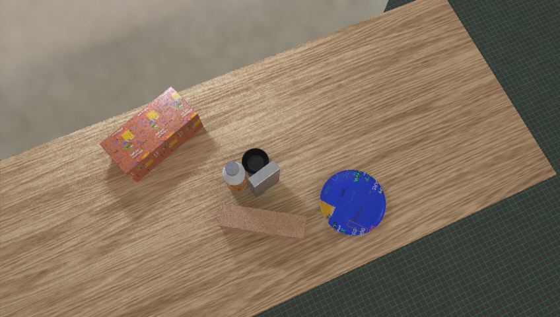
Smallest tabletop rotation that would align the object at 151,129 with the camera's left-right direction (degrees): 43
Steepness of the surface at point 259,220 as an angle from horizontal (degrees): 0
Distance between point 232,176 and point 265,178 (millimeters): 71
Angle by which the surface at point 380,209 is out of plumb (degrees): 67
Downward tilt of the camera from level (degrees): 74
